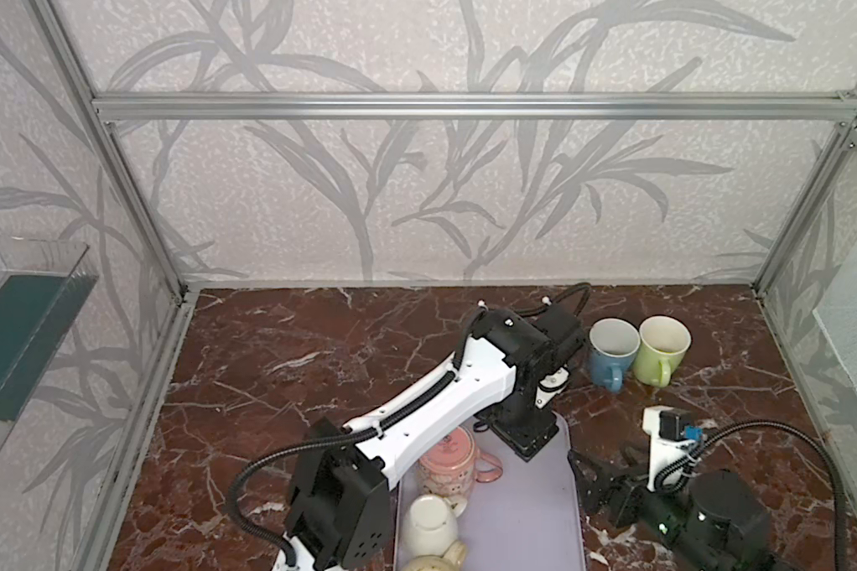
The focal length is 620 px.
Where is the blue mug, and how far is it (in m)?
(615, 340), 1.027 m
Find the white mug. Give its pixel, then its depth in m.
(430, 528), 0.818 m
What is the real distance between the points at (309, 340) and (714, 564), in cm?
78.6
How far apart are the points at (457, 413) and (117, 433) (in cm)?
75.4
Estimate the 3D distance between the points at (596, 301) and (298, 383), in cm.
59.5
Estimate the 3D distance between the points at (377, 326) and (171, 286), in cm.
43.2
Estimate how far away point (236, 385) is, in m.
1.088
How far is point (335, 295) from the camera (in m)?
1.229
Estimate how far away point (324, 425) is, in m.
0.568
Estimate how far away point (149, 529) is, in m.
0.918
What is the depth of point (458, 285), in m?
1.270
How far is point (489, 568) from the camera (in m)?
0.870
